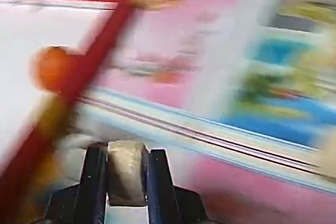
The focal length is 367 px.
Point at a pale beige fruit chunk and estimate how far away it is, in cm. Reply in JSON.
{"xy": [127, 174], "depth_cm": 12.0}
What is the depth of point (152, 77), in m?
0.240
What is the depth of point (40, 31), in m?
0.319
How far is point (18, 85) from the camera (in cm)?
27.5
